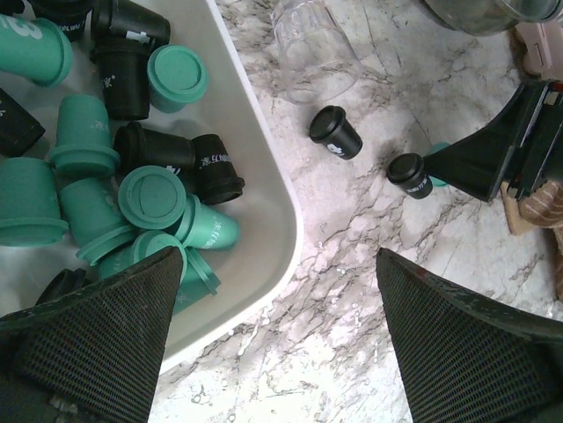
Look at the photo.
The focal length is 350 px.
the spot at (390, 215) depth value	34.4 cm.
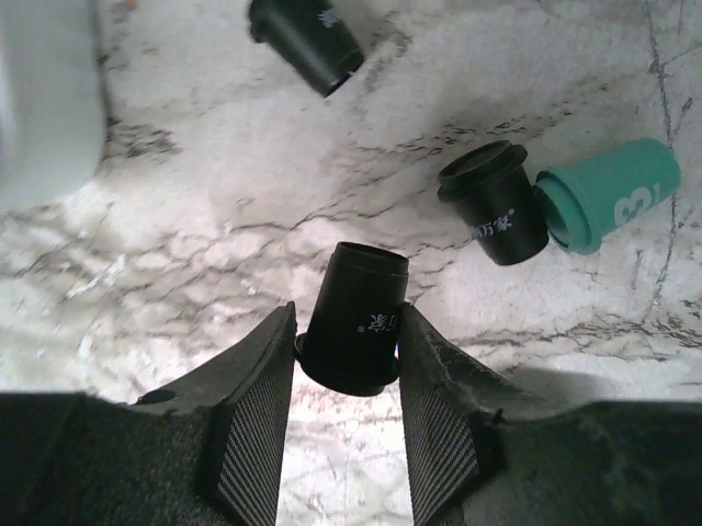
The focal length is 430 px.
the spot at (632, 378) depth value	19.1 cm.
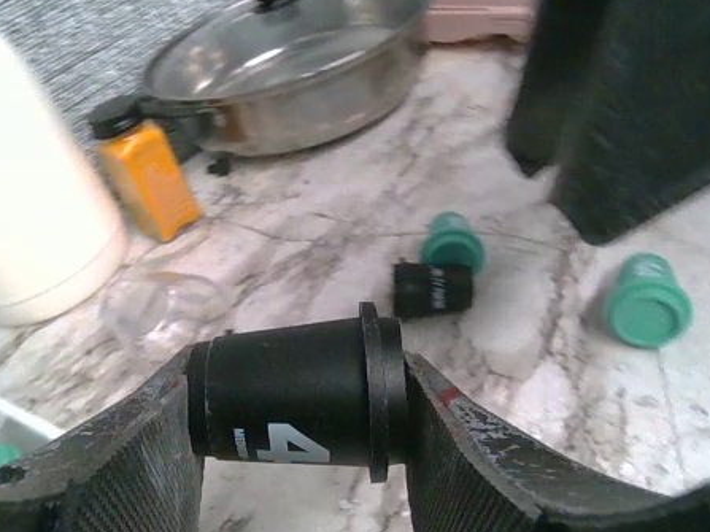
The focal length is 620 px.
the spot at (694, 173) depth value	11.3 cm.
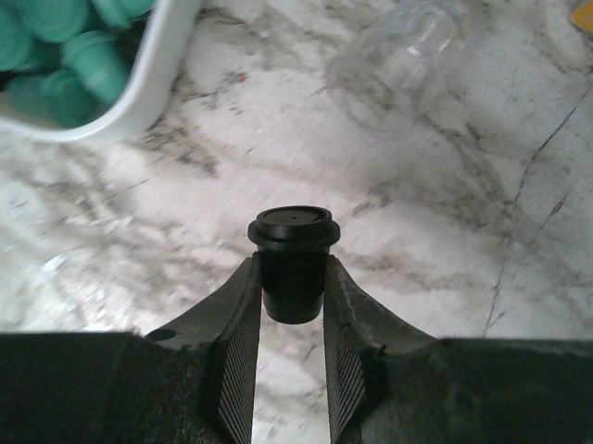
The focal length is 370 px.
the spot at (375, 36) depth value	20.8 cm.
